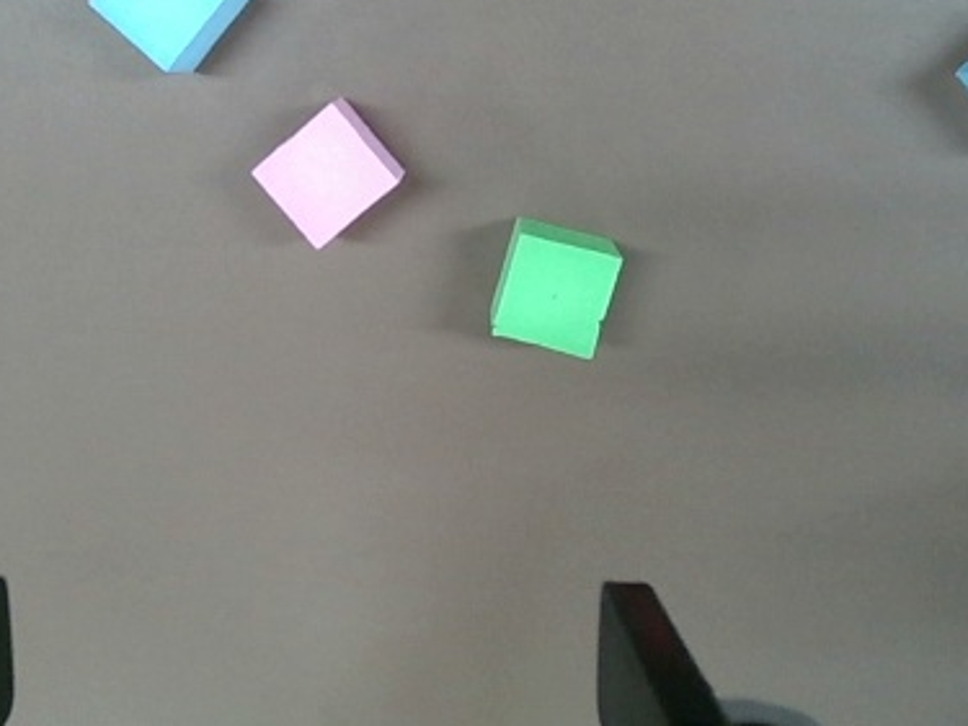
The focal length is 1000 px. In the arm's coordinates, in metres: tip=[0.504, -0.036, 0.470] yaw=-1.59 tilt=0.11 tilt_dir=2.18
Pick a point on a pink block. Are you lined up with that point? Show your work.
Pink block: at (334, 166)
Spot straight below the gripper: (418, 244)
Error right in the image: about -0.045 m
Error up in the image: about 0.053 m
Image right, in the arm's axes = (cos(yaw), sin(yaw)) = (cos(-1.59), sin(-1.59)) = (-0.019, -1.000)
Image up, in the arm's axes = (-sin(yaw), cos(yaw)) = (1.000, -0.019)
Move = error right * image right + error up * image up = -0.045 * (-0.019, -1.000) + 0.053 * (1.000, -0.019) = (0.054, 0.044) m
Target = tip + move = (0.504, -0.036) + (0.054, 0.044) = (0.558, 0.008) m
Distance to move = sqrt(0.054^2 + 0.044^2) = 0.070 m
Lined up (within 0.02 m)? 0.070 >= 0.02, so no
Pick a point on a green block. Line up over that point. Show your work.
Green block: at (551, 303)
Spot straight below the gripper: (418, 244)
Error right in the image: about 0.078 m
Error up in the image: about -0.026 m
Image right, in the arm's axes = (cos(yaw), sin(yaw)) = (cos(-1.59), sin(-1.59)) = (-0.019, -1.000)
Image up, in the arm's axes = (-sin(yaw), cos(yaw)) = (1.000, -0.019)
Move = error right * image right + error up * image up = 0.078 * (-0.019, -1.000) + (-0.026) * (1.000, -0.019) = (-0.027, -0.078) m
Target = tip + move = (0.504, -0.036) + (-0.027, -0.078) = (0.477, -0.114) m
Distance to move = sqrt((-0.027)^2 + (-0.078)^2) = 0.083 m
Already lined up (within 0.02 m)? 0.083 >= 0.02, so no
